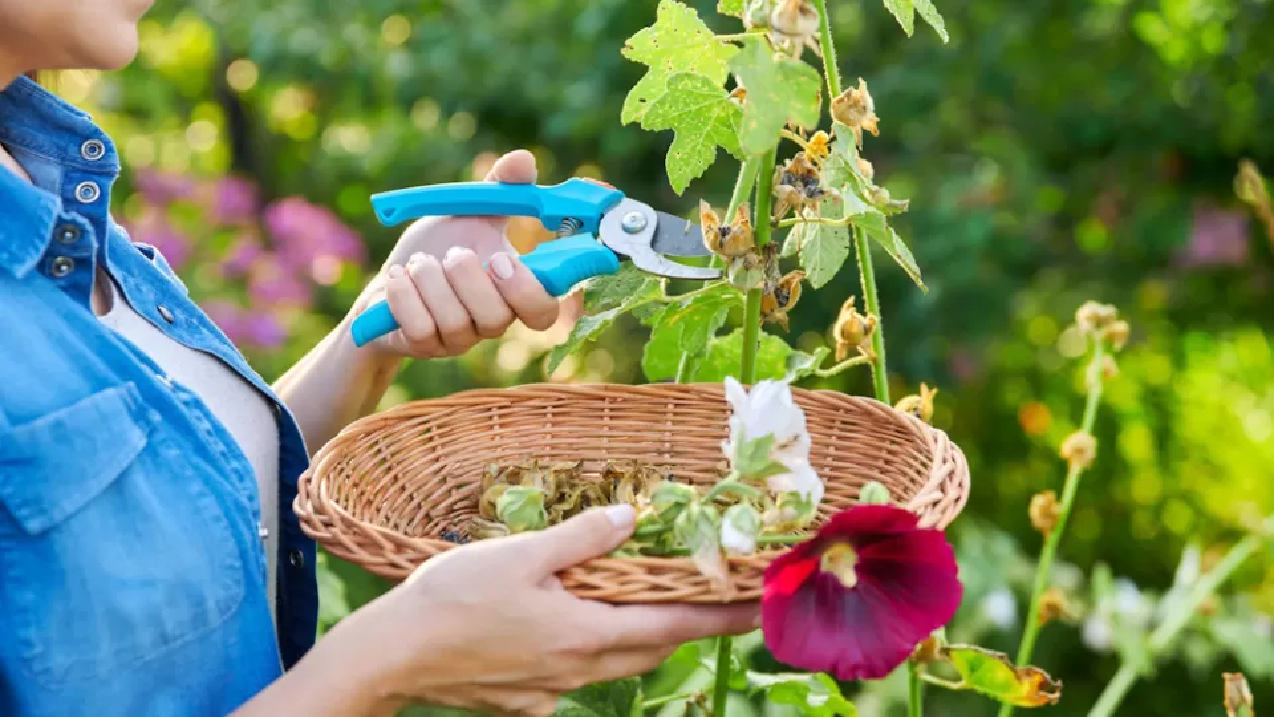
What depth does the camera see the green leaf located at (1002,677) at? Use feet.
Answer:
About 3.9ft.
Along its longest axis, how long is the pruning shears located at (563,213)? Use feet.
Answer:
About 0.6ft.
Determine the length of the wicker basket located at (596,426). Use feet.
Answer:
About 1.3ft.
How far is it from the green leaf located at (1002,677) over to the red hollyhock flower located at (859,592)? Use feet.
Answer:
About 0.8ft.
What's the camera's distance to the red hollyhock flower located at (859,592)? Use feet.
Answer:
About 3.3ft.
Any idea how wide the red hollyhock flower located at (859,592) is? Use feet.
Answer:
About 0.3ft.
